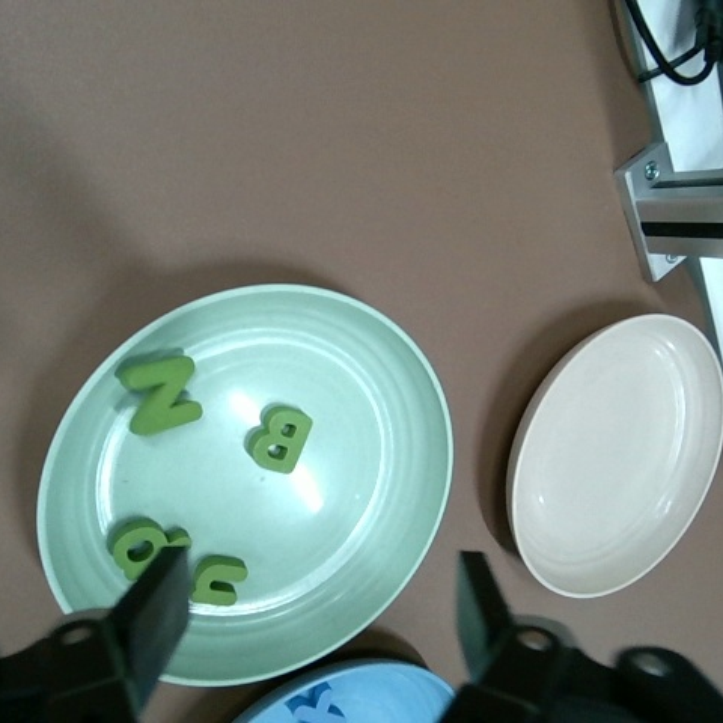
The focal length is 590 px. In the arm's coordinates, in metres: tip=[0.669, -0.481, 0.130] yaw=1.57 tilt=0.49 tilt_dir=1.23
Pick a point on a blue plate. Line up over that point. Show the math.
Blue plate: at (371, 692)
Where the gripper would land: (216, 444)
Gap right in the picture: about 0.078 m
Gap up in the picture: about -0.173 m
Picture right, in the arm's axes = (cos(yaw), sin(yaw)) = (cos(1.57), sin(1.57)) = (0.001, 1.000)
Picture up, in the arm's axes = (-sin(yaw), cos(yaw)) = (-1.000, 0.001)
Move = gap right * picture right + gap up * picture up = 0.078 * (0.001, 1.000) + (-0.173) * (-1.000, 0.001) = (0.173, 0.078) m
Goal = tip + move = (0.669, -0.481) + (0.173, 0.078) = (0.842, -0.403) m
Length of the move = sqrt(0.173^2 + 0.078^2) = 0.190 m
Lined up before the move (within 0.02 m)? 0.190 >= 0.02, so no
